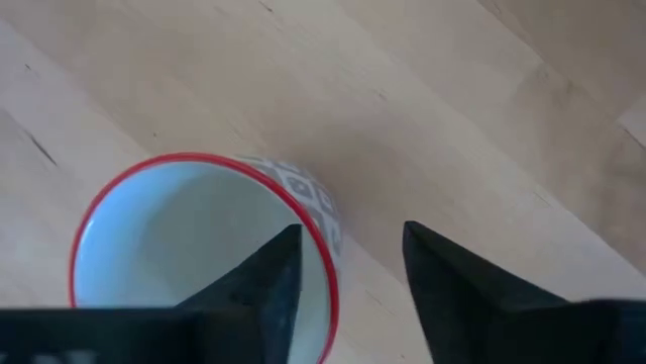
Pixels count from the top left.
[INFO] distance from camera to the spot at pixel (45,84): 0.208 meters
[INFO] distance from camera to the spot at pixel (387,197): 0.185 meters
[INFO] depth to the spot at pixel (100,77): 0.202 meters
[INFO] the spot at pixel (275,337) camera range: 0.066 meters
[INFO] 3D distance between the spot at pixel (45,84) and the spot at pixel (387,197): 0.225 meters
